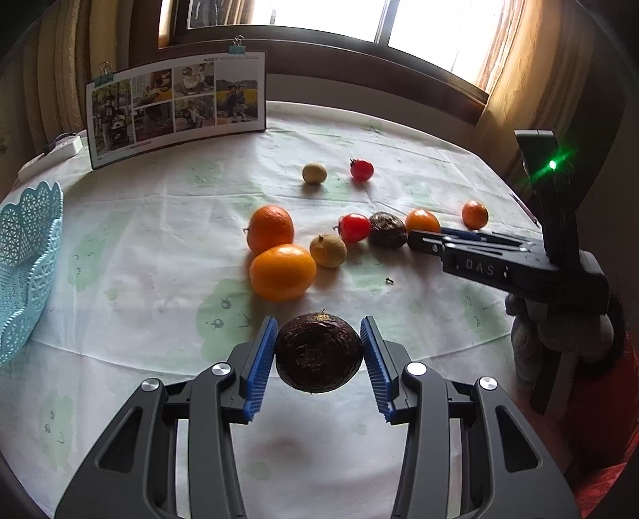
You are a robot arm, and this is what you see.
Find the depth of the spot at pixel 120,317. In inches, please. Reply in plain English.
The camera's distance to the spot at pixel 120,317 comes out to 5.1 in.
Depth-wise, which is further back, the spot at pixel 511,256 or the spot at pixel 328,273? Reply in plain English.
Of the pair the spot at pixel 511,256 and the spot at pixel 328,273, the one farther out is the spot at pixel 328,273.
Tell me how far it is between the spot at pixel 255,271 and the spot at pixel 120,317. In inches, please. Reply in plain English.
Measured in 3D, the distance from the spot at pixel 255,271 to the spot at pixel 120,317 is 4.3 in.
